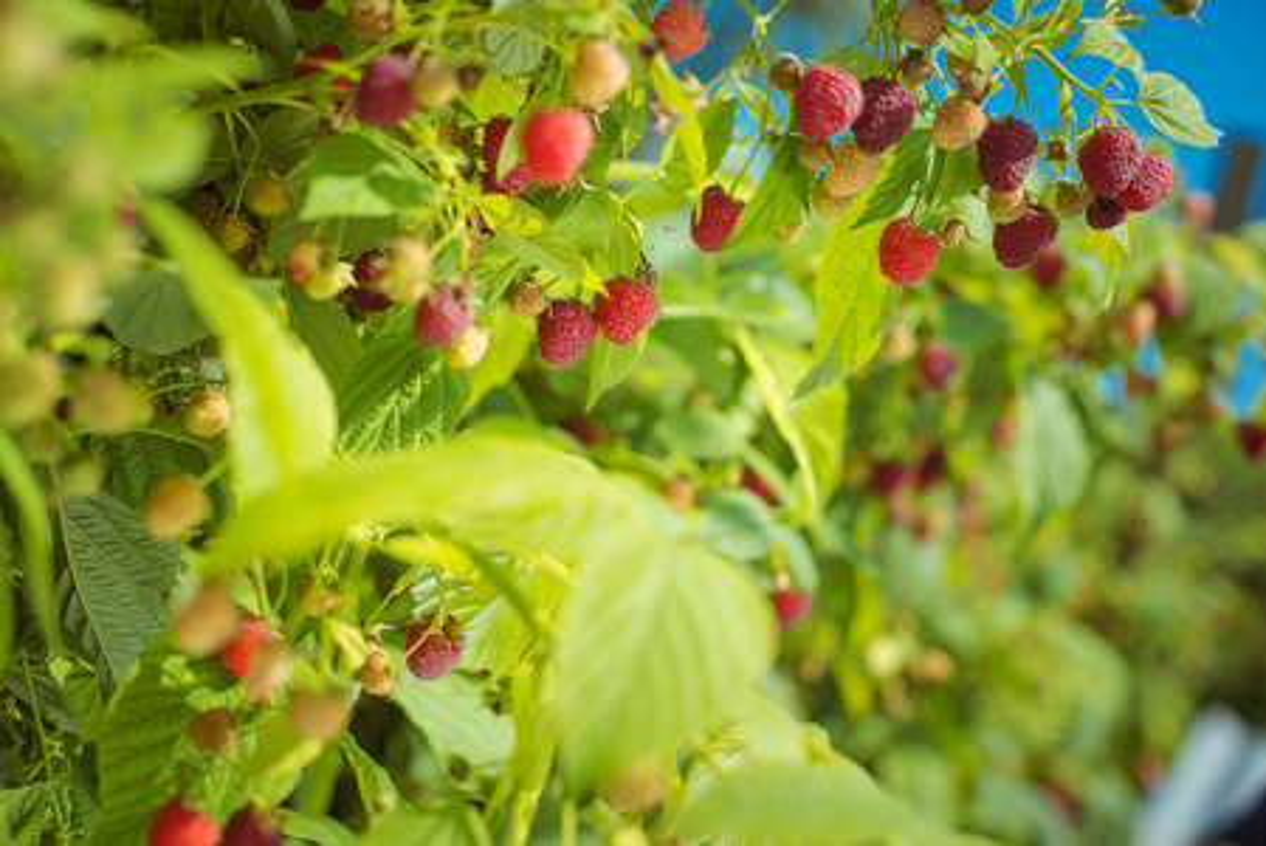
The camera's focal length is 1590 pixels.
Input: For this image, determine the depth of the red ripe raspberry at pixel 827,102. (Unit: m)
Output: Looks like 0.481 m.
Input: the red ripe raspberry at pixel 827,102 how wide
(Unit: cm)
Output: Close to 2.0 cm.
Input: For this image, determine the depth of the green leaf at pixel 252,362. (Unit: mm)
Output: Looks like 343 mm.
